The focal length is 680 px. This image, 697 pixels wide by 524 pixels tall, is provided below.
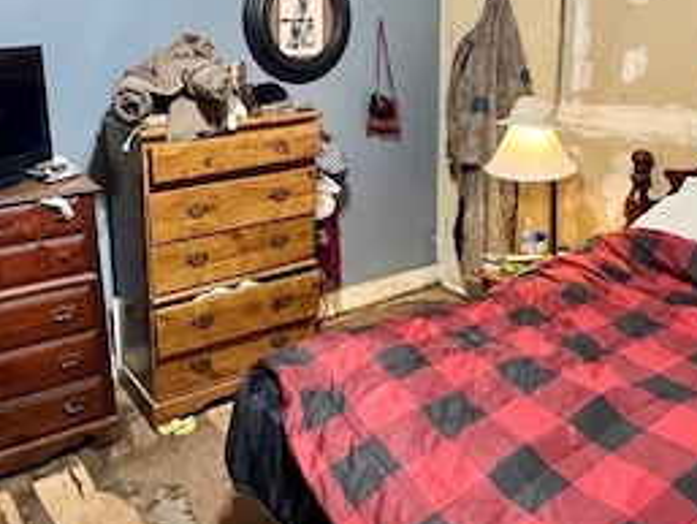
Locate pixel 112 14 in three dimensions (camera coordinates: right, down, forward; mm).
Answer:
(-1006, -1051, 2711)

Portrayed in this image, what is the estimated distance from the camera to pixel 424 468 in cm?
148

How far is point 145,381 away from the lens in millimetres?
2874

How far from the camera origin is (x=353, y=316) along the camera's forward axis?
12.4 feet

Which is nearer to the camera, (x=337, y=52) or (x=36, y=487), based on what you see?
(x=36, y=487)

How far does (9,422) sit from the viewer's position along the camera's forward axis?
2.37m

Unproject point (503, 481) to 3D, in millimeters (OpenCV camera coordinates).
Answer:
(292, 415, 1431)

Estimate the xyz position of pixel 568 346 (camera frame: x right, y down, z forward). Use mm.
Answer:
(585, 211, 1956)

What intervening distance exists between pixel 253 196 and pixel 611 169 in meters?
1.55

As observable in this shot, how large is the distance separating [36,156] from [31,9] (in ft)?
1.95

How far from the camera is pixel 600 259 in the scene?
2.46 metres

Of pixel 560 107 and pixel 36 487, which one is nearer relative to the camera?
pixel 36 487

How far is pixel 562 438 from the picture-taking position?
5.15ft

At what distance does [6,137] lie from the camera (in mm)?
2401

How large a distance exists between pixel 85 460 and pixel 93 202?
3.14 ft

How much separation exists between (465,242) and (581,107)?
3.18 feet

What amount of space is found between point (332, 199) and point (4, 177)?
1.43m

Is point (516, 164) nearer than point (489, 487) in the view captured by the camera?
No

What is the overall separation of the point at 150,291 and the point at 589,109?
2025 millimetres

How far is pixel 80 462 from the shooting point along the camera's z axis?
2543 millimetres

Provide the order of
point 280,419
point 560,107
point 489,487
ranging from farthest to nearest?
point 560,107 → point 280,419 → point 489,487

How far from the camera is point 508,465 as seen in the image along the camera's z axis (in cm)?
147

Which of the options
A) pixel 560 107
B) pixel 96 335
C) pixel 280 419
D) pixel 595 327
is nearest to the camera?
pixel 280 419
